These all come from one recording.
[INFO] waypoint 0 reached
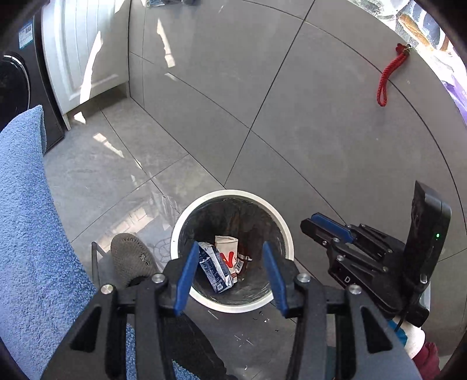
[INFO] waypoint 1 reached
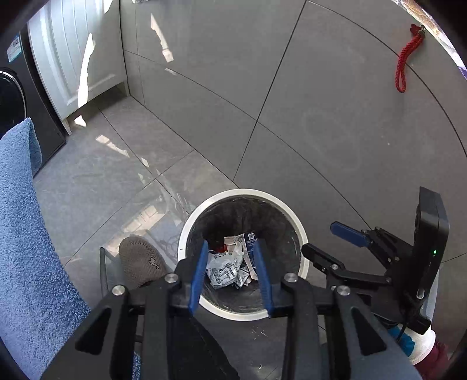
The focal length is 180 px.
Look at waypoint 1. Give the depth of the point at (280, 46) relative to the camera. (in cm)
21.9 centimeters
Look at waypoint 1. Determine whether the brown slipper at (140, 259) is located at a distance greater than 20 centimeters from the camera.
yes
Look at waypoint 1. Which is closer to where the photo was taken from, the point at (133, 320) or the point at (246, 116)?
the point at (133, 320)
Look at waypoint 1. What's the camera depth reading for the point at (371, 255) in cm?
37.8 centimeters
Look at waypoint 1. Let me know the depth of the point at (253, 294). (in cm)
36.7 centimeters
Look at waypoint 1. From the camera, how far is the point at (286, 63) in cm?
23.8 centimeters
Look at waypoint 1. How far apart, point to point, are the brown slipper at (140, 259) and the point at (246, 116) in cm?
46.4 centimeters
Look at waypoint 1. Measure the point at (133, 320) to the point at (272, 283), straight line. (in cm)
7.3 centimeters
